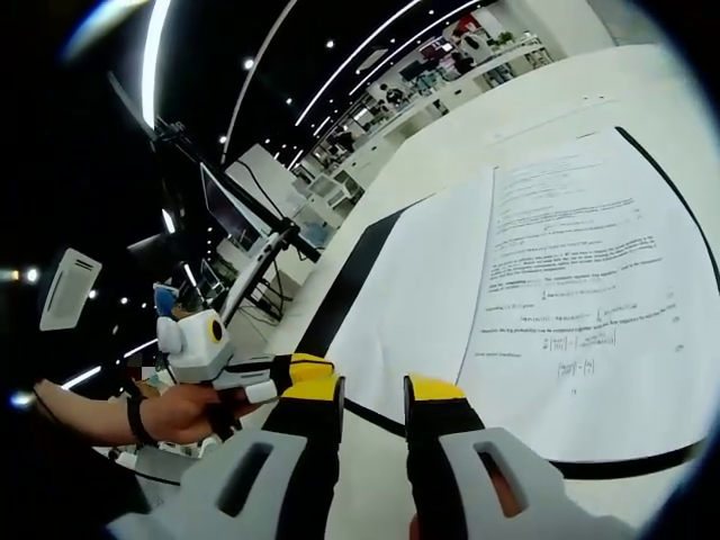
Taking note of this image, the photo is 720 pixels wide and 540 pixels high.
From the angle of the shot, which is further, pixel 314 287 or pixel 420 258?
pixel 314 287

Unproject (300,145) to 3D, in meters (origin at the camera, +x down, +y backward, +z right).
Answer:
(-3.033, -4.807, -1.587)

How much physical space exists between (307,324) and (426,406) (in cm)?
33.6

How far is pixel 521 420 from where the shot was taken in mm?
84

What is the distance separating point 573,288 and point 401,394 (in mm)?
136

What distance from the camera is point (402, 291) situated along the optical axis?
24.4 centimetres

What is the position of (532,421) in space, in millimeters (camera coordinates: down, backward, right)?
(71, -79, 79)

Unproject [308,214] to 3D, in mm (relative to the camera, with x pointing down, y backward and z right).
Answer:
(-1104, -4098, -1083)

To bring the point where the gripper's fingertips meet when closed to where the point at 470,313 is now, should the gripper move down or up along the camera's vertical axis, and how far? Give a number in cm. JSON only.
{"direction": "up", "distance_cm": 3.5}

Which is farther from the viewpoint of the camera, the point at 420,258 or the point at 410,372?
the point at 420,258

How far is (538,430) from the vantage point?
0.073m

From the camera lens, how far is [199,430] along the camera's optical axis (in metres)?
0.171

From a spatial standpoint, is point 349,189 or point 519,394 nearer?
point 519,394

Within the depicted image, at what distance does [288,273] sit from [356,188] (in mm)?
1729

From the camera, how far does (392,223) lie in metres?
0.404

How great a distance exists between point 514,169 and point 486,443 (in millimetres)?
276

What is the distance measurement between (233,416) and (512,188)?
0.386 meters

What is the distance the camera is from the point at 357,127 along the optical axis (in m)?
4.738

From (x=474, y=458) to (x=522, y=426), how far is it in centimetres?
6.1

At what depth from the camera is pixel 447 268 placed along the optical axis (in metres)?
0.212

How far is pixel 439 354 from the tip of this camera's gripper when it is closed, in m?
0.054

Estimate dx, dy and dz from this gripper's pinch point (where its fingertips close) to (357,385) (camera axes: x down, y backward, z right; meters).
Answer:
(0.037, -0.072, -0.015)

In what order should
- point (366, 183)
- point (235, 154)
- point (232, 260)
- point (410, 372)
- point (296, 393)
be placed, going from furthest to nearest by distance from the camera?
point (232, 260)
point (235, 154)
point (366, 183)
point (410, 372)
point (296, 393)

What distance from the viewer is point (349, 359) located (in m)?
0.235

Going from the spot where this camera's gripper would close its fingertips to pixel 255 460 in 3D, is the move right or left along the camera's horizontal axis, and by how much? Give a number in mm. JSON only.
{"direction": "left", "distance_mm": 34}

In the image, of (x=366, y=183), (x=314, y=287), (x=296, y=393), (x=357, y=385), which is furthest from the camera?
(x=366, y=183)

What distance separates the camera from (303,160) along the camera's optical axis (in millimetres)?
4960
